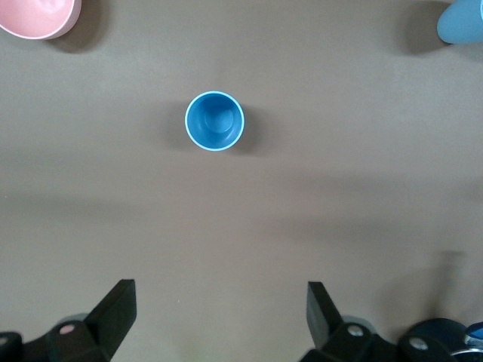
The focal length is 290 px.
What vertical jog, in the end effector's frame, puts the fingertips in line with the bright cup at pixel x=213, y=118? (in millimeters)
Move 127 mm up.
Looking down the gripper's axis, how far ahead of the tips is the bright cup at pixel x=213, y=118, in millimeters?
Roughly 343 mm.
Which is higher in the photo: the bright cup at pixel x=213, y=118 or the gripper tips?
In the photo, the bright cup at pixel x=213, y=118 appears higher than the gripper tips.
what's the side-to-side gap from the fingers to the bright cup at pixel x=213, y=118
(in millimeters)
Just about 35 mm left.
